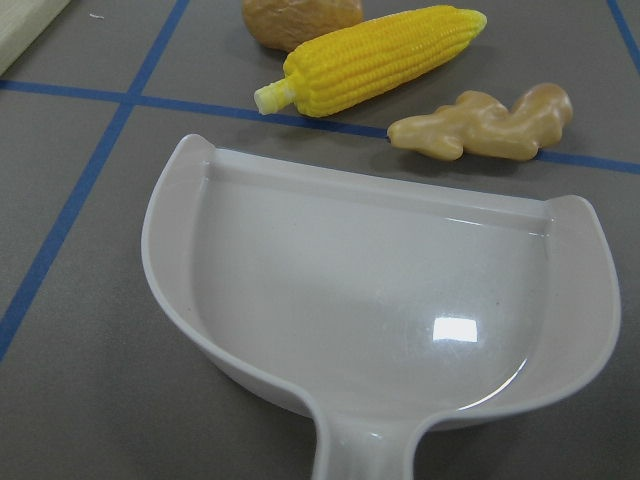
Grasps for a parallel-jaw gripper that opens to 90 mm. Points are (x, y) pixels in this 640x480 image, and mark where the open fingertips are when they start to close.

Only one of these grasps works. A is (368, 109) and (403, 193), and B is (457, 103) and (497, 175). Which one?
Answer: B

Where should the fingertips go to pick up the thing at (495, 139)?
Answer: [[452, 99], [529, 180]]

